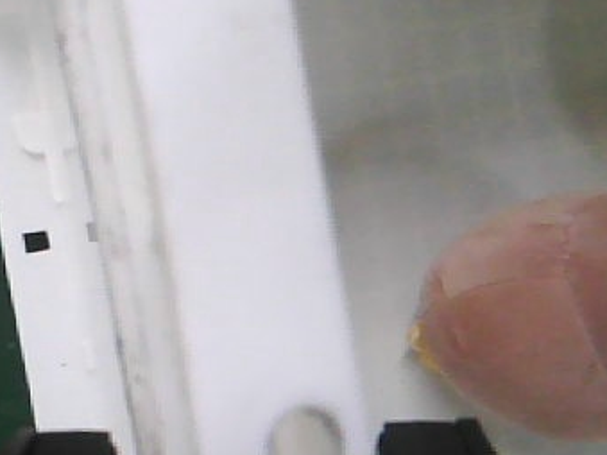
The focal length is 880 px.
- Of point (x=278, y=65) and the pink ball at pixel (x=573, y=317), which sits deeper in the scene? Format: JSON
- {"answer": "pink ball at pixel (x=573, y=317)"}
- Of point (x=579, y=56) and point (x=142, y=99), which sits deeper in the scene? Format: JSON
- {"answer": "point (x=579, y=56)"}
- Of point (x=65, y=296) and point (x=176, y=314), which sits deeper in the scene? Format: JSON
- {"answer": "point (x=65, y=296)"}
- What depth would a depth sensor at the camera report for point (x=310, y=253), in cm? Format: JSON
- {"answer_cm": 8.7}
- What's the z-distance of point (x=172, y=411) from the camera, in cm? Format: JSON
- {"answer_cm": 8.4}
